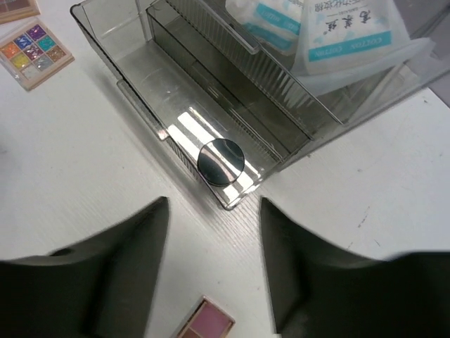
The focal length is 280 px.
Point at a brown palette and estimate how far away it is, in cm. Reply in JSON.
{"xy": [33, 55], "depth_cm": 34.3}
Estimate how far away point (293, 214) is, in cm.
35.1
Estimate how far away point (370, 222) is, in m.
0.361
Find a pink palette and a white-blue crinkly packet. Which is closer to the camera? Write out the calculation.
Pink palette: at (208, 323), depth: about 31.0 cm
White-blue crinkly packet: at (346, 34), depth: about 21.5 cm
Comparison: 21.5 < 31.0
Answer: white-blue crinkly packet
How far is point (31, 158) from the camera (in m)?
0.326
